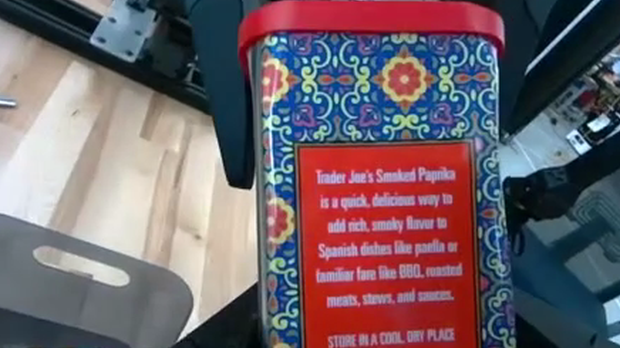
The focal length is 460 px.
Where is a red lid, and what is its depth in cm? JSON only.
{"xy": [361, 17], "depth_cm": 7.4}
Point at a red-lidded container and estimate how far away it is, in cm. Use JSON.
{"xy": [390, 318], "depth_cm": 7.2}
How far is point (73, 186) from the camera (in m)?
0.40
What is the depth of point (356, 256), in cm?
7.2
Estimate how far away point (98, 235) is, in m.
0.39
